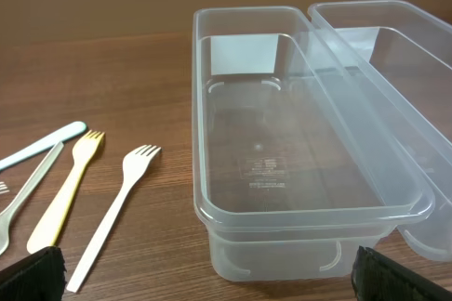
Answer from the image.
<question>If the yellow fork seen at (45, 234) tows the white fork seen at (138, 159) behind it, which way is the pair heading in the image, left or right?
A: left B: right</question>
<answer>A</answer>
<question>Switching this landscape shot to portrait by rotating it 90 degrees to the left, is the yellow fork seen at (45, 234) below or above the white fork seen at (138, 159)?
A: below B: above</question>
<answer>A</answer>
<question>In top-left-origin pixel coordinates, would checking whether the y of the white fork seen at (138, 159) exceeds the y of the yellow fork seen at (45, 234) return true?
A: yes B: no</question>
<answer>B</answer>
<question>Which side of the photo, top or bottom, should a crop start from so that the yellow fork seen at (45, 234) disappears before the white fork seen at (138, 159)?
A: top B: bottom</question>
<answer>B</answer>
